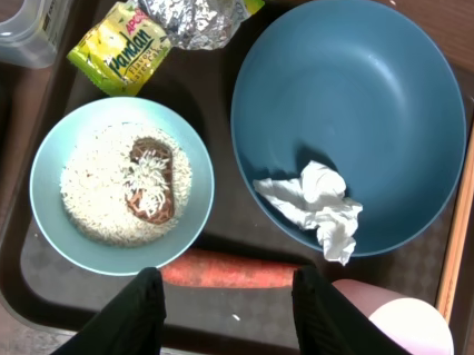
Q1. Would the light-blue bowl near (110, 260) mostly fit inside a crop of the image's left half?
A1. yes

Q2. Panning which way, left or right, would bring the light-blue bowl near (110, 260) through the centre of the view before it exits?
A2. left

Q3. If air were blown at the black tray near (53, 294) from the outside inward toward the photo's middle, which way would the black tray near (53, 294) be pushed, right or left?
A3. right

